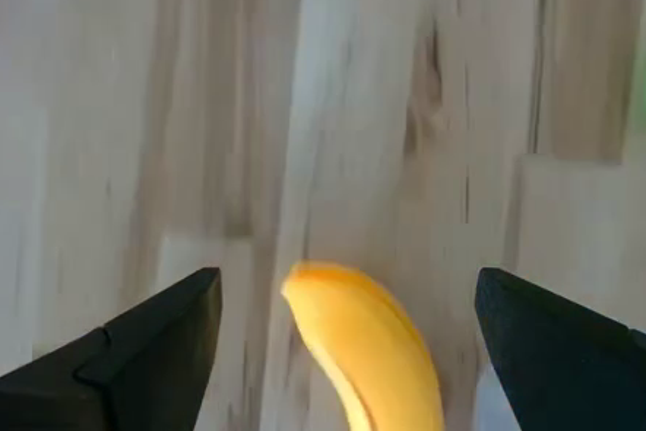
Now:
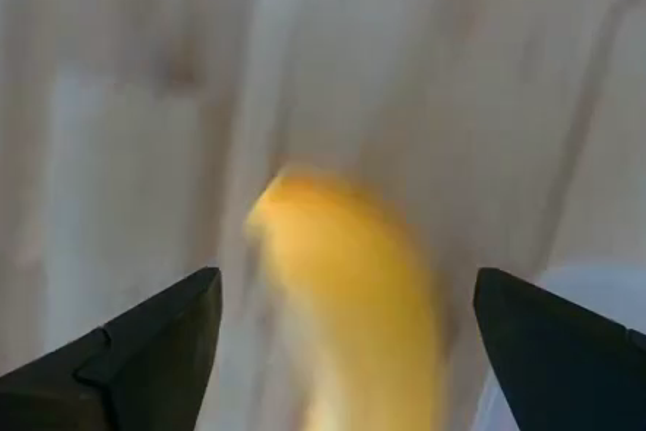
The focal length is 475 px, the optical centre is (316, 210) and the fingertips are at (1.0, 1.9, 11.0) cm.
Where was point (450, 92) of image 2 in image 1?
[416, 223]
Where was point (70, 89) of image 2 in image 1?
[172, 241]
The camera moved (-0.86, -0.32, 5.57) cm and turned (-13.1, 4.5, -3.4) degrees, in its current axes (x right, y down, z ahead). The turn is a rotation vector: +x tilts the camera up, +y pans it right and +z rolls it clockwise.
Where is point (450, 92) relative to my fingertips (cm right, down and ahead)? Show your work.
Same point in image 1: (416, 223)
Lens distortion: small
With the camera's turn undone = (416, 223) rotated by (13.1, -4.5, 3.4) degrees = (381, 119)
Disparity in x = 381 − 450 = -69 px
Pixels from centre = 381 − 316 = 65 px
Depth = (focal length × move right − pixels from centre × move ahead) ÷ disparity = (475 × (-0.86) − 65 × 5.57) ÷ (-69) = (-408.5 − 362.05) ÷ (-69) = -770.55 ÷ (-69) = 11.2 cm
Right of the camera = (x − centre x) × depth ÷ focal length = (450 − 316) × 11.2 ÷ 475 = 3.2 cm
Down from the camera = (y − centre y) × depth ÷ focal length = (92 − 210) × 11.2 ÷ 475 = -2.8 cm
From the fingertips = (right, down, depth) − fingertips = (3.2, -2.8, 11.2) − (1.0, 1.9, 11.0) = (2.2, -4.7, 0.2) cm
Between the fingers? no
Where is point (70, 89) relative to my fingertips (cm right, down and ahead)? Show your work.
Same point in image 1: (172, 241)
Lens distortion: small
With the camera's turn undone = (172, 241) rotated by (13.1, -4.5, 3.4) degrees = (129, 121)
Disparity in x = 129 − 70 = 59 px
Pixels from centre = 129 − 316 = -187 px
Depth = (focal length × move right − pixels from centre × move ahead) ÷ disparity = (475 × (-0.86) − (-187) × 5.57) ÷ 59 = (-408.5 − (-1041.59)) ÷ 59 = 633.09 ÷ 59 = 10.7 cm
Right of the camera = (x − centre x) × depth ÷ focal length = (70 − 316) × 10.7 ÷ 475 = -5.5 cm
Down from the camera = (y − centre y) × depth ÷ focal length = (89 − 210) × 10.7 ÷ 475 = -2.7 cm
From the fingertips = (right, down, depth) − fingertips = (-5.5, -2.7, 10.7) − (1.0, 1.9, 11.0) = (-6.5, -4.6, -0.3) cm
Between the fingers? no
